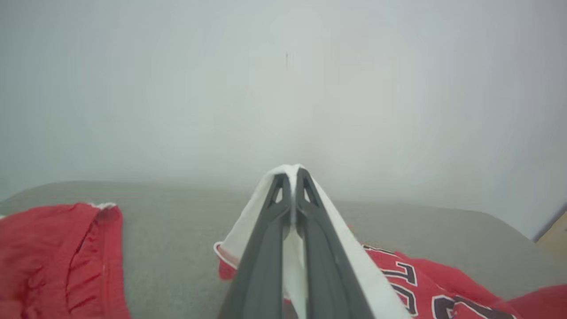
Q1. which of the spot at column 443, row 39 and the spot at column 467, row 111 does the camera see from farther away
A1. the spot at column 467, row 111

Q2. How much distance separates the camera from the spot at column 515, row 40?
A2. 20.0 in

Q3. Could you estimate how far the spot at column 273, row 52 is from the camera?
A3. 16.7 in

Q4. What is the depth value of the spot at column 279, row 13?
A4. 15.7 in

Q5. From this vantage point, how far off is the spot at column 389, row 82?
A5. 19.6 in

